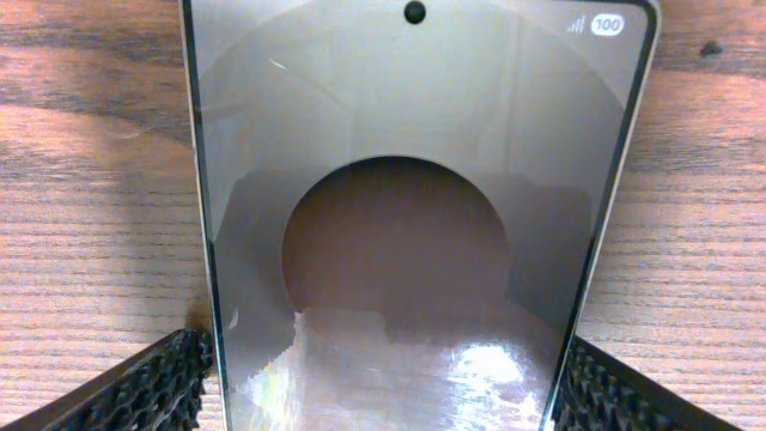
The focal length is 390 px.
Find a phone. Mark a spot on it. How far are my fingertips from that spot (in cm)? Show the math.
Where the fingertips would meet: at (382, 353), depth ≈ 9.5 cm
Phone: at (413, 125), depth ≈ 7.0 cm
Forward = object depth - fingertip depth = 7.0 - 9.5 = -2.5 cm
Right of the fingertips ≈ 0.6 cm
Down from the fingertips ≈ -5.0 cm
Total distance = √(forward² + right² + down²) = √((-2.5)² + 0.6² + (-5.0)²) = 5.6 cm
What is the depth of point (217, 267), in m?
0.082
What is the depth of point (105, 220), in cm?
8.6
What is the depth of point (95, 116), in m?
0.078
